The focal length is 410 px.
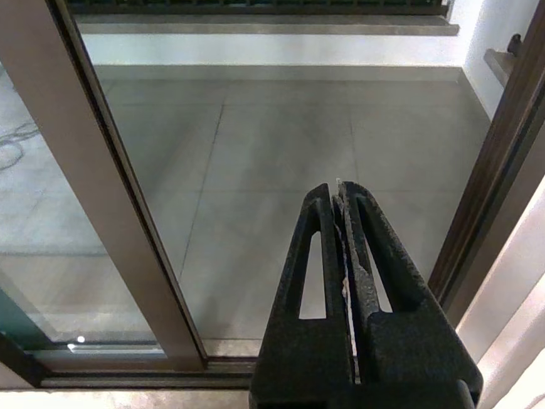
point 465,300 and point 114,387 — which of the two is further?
point 114,387

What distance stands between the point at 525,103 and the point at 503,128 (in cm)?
5.3

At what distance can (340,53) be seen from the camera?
1.93 meters

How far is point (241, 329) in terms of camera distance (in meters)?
1.09

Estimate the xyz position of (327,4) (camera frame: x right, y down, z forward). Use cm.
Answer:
(27.2, -98.6, 192.9)

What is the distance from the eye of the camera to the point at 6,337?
992 millimetres

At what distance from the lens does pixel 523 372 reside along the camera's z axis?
1.754 ft

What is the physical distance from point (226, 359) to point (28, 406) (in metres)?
0.56

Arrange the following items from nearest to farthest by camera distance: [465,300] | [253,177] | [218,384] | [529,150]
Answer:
[529,150] < [465,300] < [218,384] < [253,177]

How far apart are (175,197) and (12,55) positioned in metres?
0.98

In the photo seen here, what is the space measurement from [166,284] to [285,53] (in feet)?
4.95

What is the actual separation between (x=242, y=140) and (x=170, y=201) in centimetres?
37.8

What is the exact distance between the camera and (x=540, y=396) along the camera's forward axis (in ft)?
1.65

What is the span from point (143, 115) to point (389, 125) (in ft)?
3.43

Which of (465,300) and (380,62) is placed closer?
(465,300)

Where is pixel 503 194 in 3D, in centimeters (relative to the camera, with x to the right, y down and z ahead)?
(31.1, -1.4, 50.7)

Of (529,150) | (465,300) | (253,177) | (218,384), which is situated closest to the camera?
(529,150)

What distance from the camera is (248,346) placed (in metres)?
1.06

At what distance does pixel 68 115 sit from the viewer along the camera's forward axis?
51.4 centimetres

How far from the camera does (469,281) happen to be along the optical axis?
0.64 metres

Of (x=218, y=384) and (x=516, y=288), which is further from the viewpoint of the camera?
(x=218, y=384)

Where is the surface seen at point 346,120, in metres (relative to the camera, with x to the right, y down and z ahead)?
(0.308, -0.346, 1.630)

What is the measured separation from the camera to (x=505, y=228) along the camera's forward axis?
0.51 meters
